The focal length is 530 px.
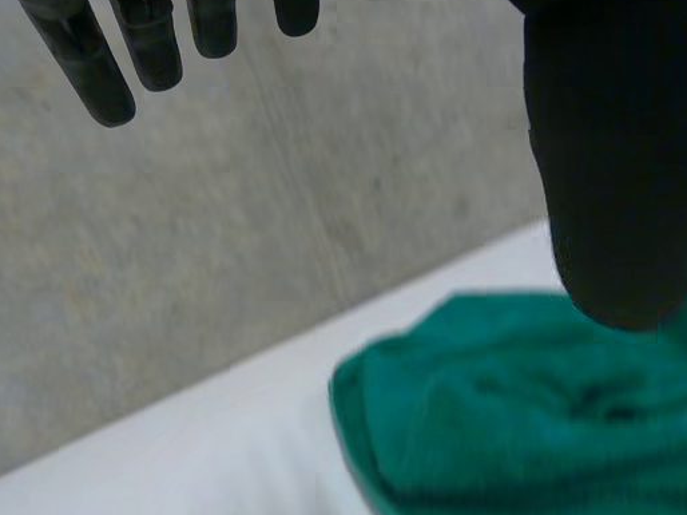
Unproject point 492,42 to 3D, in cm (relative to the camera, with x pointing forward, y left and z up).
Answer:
(74.0, -21.0, 30.5)

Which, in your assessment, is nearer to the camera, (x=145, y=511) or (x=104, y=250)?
(x=145, y=511)

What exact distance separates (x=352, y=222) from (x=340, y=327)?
0.459 feet

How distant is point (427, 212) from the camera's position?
747 mm

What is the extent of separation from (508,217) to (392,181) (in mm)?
200

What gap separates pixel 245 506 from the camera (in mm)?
425

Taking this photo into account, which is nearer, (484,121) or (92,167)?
(92,167)

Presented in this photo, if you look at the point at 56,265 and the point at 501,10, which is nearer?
the point at 56,265

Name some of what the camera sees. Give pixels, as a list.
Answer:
- towel (556, 439)

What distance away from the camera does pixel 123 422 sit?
63.4 cm

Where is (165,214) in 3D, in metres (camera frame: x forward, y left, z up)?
(0.624, 0.216, 0.052)

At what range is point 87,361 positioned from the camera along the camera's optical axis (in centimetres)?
62.0

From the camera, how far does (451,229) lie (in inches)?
30.07

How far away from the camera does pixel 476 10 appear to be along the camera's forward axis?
2.374 ft

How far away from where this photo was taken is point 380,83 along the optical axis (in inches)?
27.25

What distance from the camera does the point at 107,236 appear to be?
605 millimetres

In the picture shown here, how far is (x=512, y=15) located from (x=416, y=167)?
0.857ft

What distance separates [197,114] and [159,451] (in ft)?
1.257
